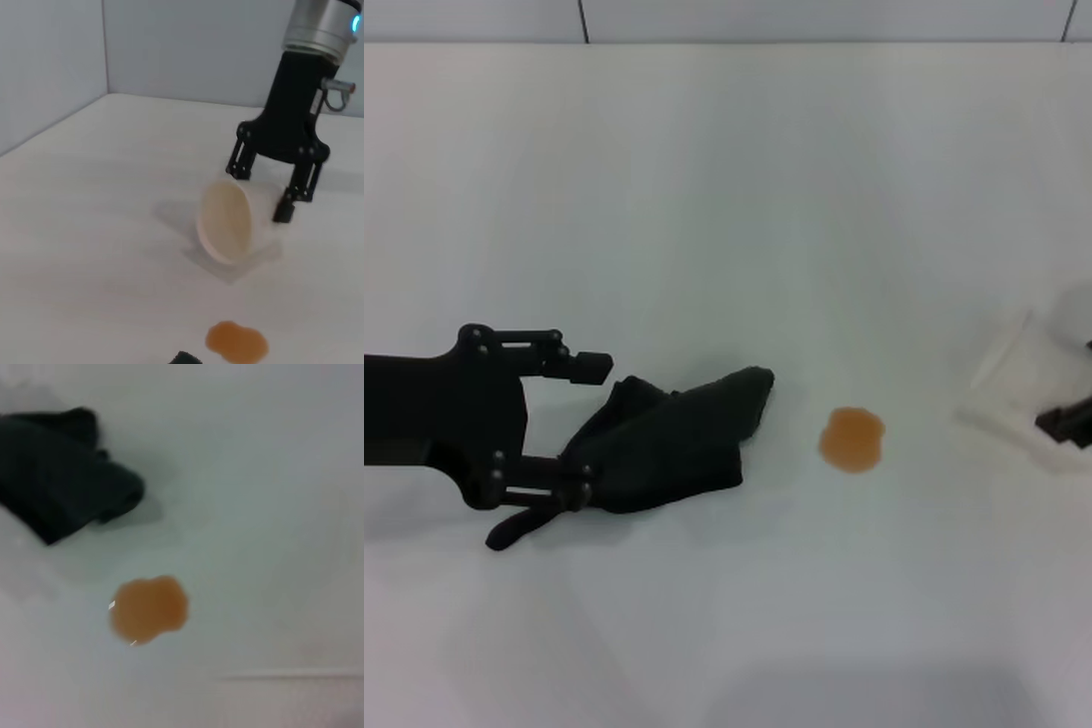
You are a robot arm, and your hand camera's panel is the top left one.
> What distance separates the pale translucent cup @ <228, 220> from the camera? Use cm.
42.9
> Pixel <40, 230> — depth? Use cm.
48.2
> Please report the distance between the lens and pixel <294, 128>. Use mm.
397
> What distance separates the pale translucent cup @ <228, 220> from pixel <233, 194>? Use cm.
2.7
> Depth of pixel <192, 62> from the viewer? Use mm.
861
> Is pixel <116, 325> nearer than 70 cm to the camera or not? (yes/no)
Yes.
